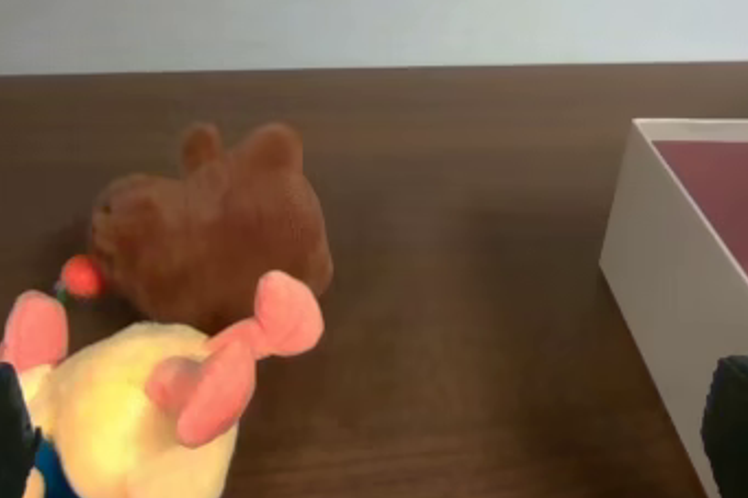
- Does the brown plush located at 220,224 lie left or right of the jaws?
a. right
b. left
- b.
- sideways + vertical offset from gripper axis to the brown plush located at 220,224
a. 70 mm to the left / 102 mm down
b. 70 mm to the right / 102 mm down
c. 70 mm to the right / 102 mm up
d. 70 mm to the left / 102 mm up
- a.
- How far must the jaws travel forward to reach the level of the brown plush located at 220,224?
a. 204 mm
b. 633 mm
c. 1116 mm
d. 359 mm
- a.
